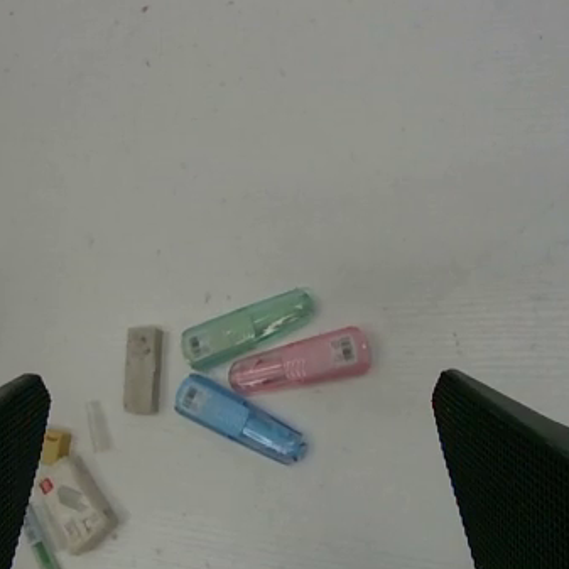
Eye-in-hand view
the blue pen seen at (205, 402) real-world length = 0.085 m
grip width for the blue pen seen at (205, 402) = 0.024 m
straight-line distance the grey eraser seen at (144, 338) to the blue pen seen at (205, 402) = 0.062 m
